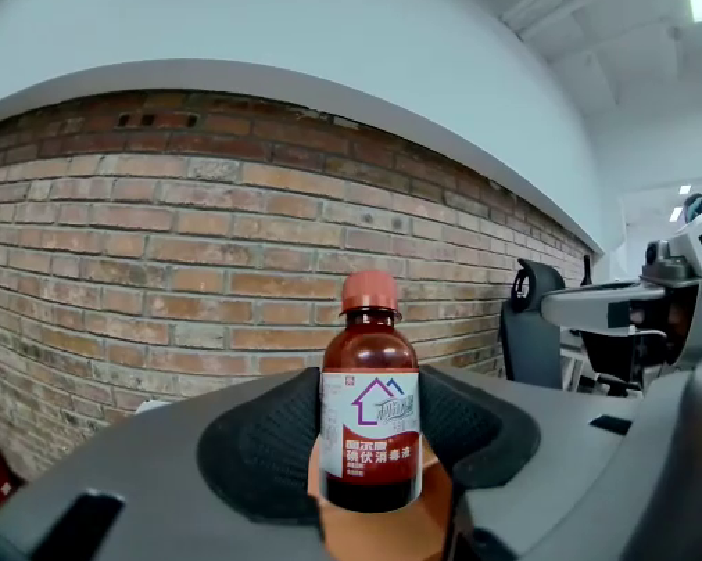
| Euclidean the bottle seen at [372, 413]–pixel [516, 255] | 0.941 meters |
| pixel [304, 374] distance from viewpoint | 0.089 meters |
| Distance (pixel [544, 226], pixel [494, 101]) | 0.750 meters |
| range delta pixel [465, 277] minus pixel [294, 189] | 0.193 meters |
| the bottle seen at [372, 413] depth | 0.080 meters |
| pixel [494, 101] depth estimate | 0.415 meters |
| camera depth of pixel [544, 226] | 0.814 meters |
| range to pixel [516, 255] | 0.716 meters |
